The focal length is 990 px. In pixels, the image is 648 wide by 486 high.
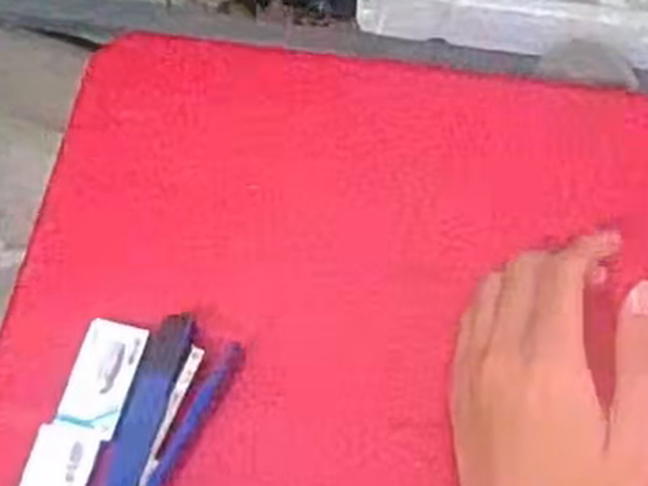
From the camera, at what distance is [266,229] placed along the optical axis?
0.59 metres

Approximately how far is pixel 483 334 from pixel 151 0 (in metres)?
0.81

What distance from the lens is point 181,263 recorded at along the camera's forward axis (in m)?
0.57

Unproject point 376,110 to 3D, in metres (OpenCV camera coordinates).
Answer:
(0.033, -0.084, 0.625)

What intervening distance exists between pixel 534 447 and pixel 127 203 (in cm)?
26.8

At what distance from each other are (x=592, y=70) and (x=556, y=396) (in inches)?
23.05

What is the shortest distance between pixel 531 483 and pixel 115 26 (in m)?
0.85

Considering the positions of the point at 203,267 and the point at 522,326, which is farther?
the point at 203,267

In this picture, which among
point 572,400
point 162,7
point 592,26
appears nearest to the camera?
point 572,400

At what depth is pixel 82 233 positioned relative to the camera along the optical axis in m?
0.54

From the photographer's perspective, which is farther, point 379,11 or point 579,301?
point 379,11

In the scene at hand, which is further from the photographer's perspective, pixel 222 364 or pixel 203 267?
pixel 203 267

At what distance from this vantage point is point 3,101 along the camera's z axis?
1.10m

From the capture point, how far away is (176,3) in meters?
1.13

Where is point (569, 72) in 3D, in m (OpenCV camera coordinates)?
(0.234, -0.162, 0.927)

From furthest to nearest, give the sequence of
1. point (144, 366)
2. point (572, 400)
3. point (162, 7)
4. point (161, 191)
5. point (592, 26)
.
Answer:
point (162, 7), point (592, 26), point (161, 191), point (144, 366), point (572, 400)

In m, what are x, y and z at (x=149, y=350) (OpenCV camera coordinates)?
(-0.084, 0.052, 0.483)

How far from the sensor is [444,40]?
95.5cm

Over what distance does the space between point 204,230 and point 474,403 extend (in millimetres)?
211

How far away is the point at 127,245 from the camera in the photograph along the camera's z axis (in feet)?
1.83

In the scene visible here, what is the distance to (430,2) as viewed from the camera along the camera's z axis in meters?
0.92

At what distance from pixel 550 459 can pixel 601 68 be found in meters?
0.60

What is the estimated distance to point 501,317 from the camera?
1.430ft
